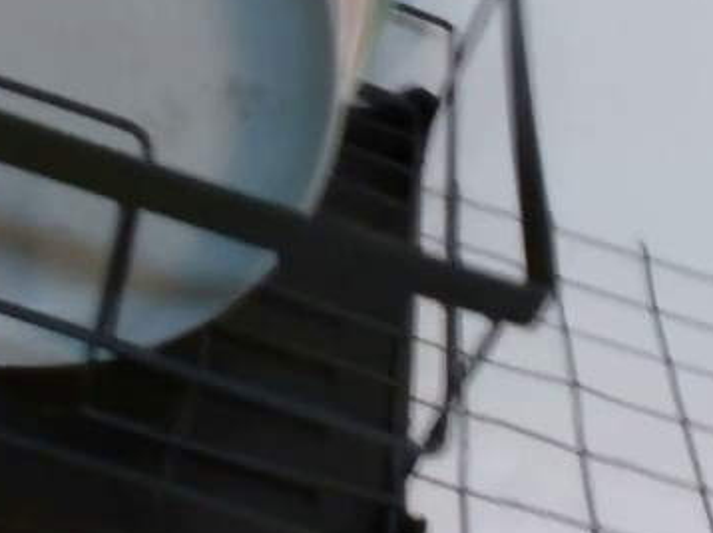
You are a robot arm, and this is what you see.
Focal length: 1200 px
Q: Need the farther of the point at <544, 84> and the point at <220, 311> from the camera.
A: point at <544, 84>
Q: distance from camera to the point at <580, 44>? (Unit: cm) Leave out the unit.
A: 54.3
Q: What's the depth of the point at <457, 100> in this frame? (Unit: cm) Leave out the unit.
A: 56.4
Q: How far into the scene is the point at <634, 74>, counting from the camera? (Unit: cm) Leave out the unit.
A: 55.0
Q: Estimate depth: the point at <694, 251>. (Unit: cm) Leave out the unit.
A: 60.3
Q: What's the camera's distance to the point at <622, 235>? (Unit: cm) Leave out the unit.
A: 59.9
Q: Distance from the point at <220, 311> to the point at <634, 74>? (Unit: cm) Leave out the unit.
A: 27.7
